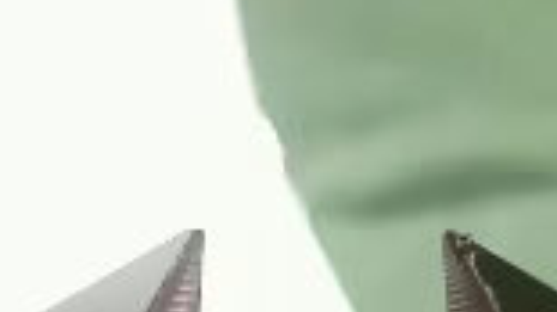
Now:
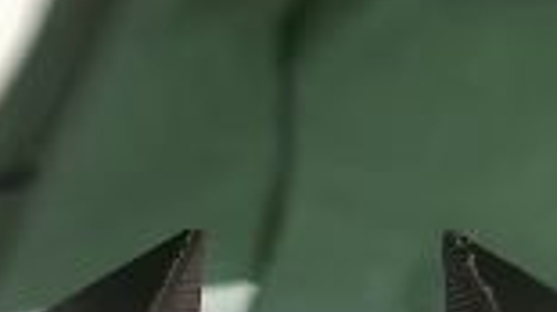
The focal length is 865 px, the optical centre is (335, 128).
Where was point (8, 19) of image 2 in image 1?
out of view
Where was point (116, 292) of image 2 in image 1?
on the gripper
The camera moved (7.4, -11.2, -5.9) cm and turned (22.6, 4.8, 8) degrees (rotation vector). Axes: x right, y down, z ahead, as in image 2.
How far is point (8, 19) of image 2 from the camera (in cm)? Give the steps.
Same point in image 1: out of view, so can't triangulate
Estimated depth: about 22.9 cm
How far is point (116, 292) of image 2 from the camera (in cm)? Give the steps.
Same point in image 1: it moves with the camera, so can't triangulate
Estimated depth: about 9.4 cm
